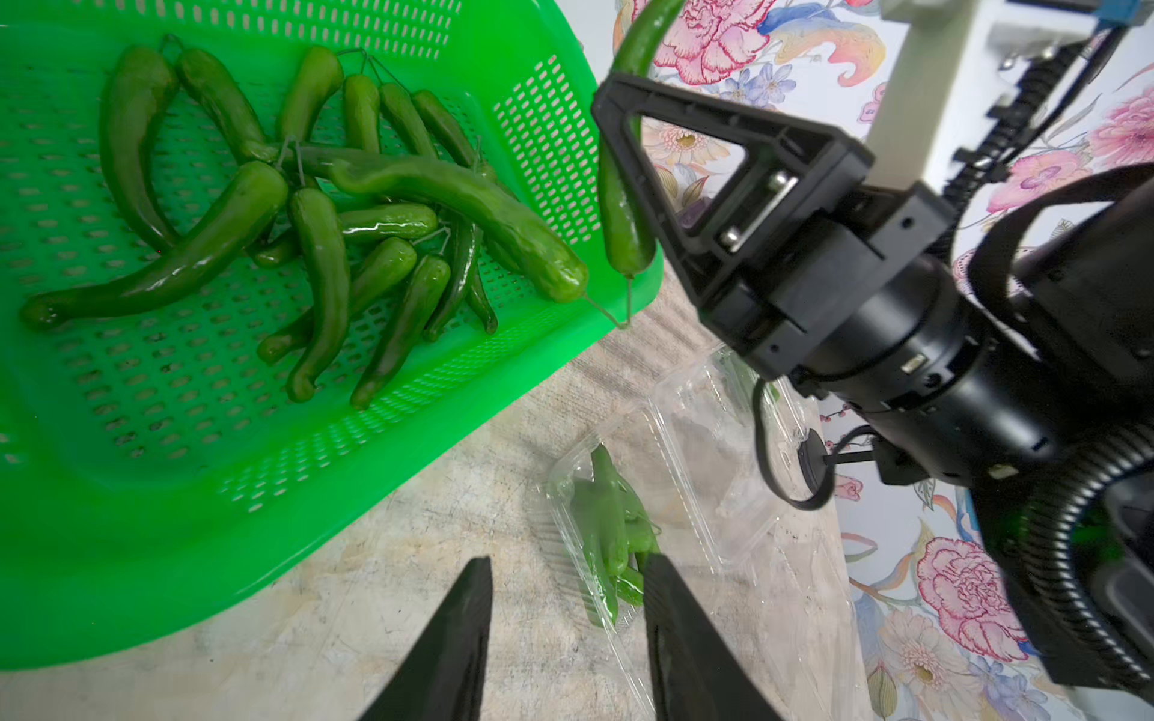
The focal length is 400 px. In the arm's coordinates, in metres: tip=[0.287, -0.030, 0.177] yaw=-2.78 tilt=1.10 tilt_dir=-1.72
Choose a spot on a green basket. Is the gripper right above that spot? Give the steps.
Green basket: at (178, 484)
Going straight down, the gripper lands at: (346, 562)
Error right in the picture: about -0.074 m
Error up in the picture: about 0.029 m
Picture right, in the arm's axes = (cos(yaw), sin(yaw)) = (cos(-2.78), sin(-2.78)) = (-0.935, -0.354)
Picture up, in the arm's axes = (-sin(yaw), cos(yaw)) = (0.354, -0.935)
Move = error right * picture right + error up * picture up = -0.074 * (-0.935, -0.354) + 0.029 * (0.354, -0.935) = (0.079, -0.001) m
New position = tip + move = (0.287, -0.030) + (0.079, -0.001) = (0.366, -0.031) m
Length of the move = sqrt(0.079^2 + (-0.001)^2) = 0.079 m
Lined up (within 0.02 m)? 0.079 >= 0.02, so no
